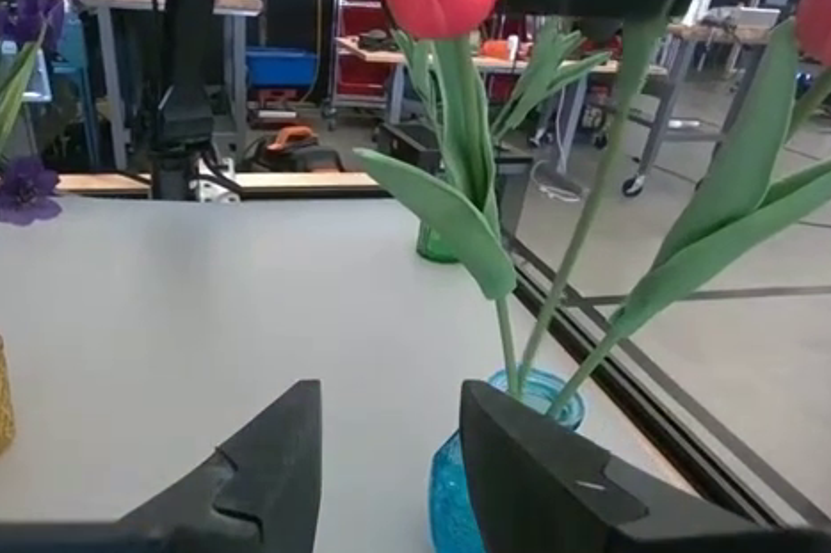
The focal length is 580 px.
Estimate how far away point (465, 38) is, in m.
0.174
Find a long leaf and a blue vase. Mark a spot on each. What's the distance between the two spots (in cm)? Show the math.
Long leaf: pixel (435, 201), depth ~ 18.0 cm
Blue vase: pixel (458, 546), depth ~ 30.2 cm
Gap in the image plane ~ 16.3 cm
Depth gap = 30.2 - 18.0 = 12.2 cm
Total distance = sqrt(gap in the image plane**2 + depth gap**2) = sqrt(16.3**2 + 12.2**2) = 20.4 cm
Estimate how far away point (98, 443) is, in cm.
39.8
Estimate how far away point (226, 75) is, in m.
3.232
